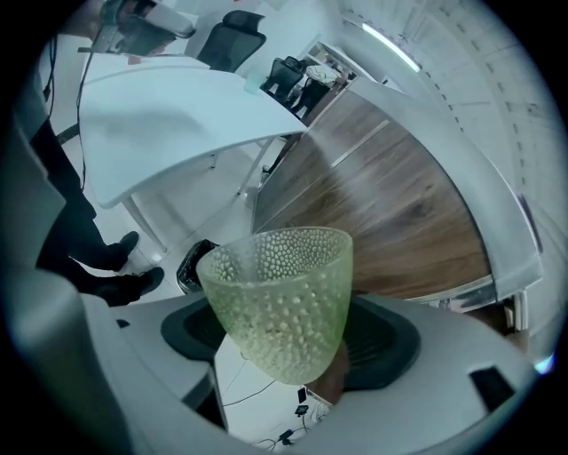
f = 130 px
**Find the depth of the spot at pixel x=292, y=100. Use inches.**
70.8in

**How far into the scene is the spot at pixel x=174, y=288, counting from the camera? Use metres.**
0.539m

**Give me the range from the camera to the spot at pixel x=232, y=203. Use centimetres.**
93.5cm

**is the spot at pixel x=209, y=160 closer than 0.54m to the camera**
no

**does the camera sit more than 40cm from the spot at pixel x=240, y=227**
yes

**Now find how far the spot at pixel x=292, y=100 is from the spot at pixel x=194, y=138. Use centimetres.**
254.7cm

